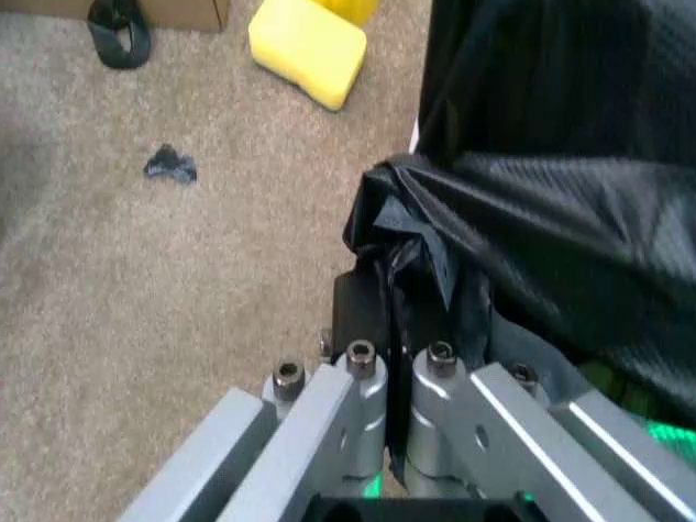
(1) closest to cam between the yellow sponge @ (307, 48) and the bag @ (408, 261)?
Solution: The bag.
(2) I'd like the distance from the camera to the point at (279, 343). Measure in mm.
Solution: 307 mm.
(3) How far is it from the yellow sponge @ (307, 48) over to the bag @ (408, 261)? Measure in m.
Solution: 0.283 m.
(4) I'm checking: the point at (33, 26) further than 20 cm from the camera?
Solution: Yes.
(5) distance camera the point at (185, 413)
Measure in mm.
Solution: 286 mm.
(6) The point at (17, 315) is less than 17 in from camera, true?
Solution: Yes.
